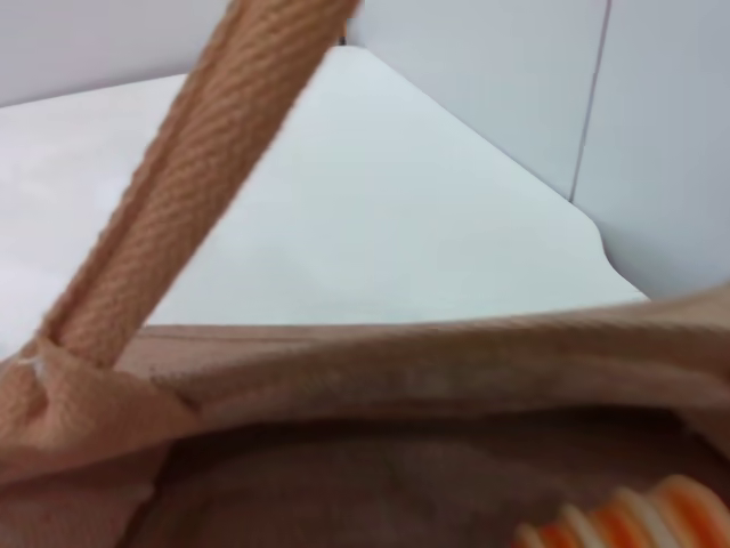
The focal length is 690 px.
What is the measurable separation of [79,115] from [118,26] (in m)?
0.109

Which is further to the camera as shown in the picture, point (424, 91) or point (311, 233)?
point (424, 91)

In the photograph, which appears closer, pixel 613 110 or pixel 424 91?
pixel 613 110

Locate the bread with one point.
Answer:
(639,521)

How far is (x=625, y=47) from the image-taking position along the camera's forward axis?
0.407 metres

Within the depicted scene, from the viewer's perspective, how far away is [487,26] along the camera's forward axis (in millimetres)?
526

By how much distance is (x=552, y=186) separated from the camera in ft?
1.646

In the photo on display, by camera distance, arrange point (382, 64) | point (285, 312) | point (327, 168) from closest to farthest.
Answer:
point (285, 312)
point (327, 168)
point (382, 64)

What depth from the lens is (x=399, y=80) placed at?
0.668 meters

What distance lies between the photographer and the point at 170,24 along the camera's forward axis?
0.681m

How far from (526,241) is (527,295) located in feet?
0.184

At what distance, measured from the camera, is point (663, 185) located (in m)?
0.406

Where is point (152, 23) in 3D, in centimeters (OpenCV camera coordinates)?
(-21.2, -24.3, 67.2)

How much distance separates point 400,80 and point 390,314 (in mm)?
350

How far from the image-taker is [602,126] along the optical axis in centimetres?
44.1

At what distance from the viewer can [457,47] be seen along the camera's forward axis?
57.1 centimetres

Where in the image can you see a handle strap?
(194, 195)

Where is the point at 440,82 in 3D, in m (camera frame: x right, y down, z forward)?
(0.061, -0.169, 0.610)

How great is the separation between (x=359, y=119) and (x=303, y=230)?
17.8cm
